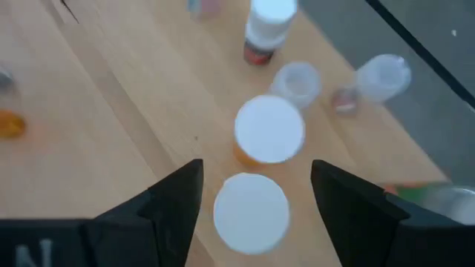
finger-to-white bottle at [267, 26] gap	10.9 cm
